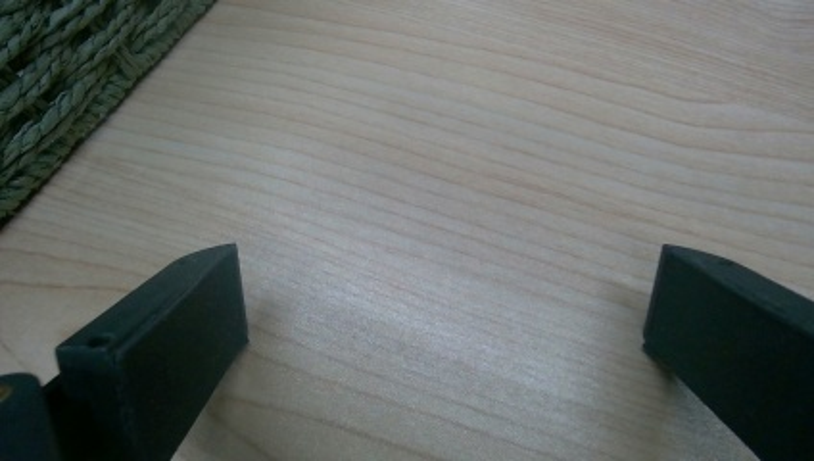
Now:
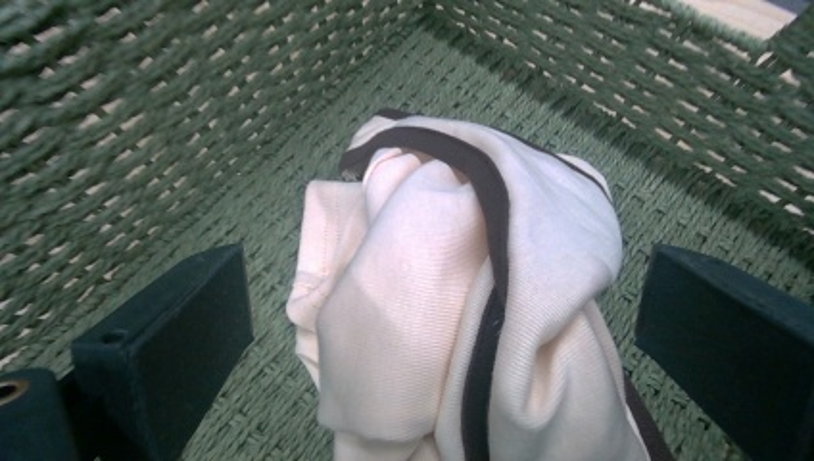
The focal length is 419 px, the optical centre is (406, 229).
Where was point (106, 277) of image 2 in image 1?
out of view
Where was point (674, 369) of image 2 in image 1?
on the gripper
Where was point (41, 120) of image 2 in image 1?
out of view
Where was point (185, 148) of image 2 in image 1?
out of view
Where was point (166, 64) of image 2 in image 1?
out of view
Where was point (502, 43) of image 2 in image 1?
out of view
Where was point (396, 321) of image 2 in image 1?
out of view
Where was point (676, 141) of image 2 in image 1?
out of view
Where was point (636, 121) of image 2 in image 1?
out of view
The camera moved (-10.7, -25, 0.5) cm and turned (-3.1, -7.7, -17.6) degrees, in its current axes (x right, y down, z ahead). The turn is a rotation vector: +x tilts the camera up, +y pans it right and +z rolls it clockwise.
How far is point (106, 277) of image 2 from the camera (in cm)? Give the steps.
Match in image 1: out of view, so can't triangulate
Depth: about 18.9 cm
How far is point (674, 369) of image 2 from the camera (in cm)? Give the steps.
Match in image 1: it moves with the camera, so can't triangulate
Depth: about 8.1 cm
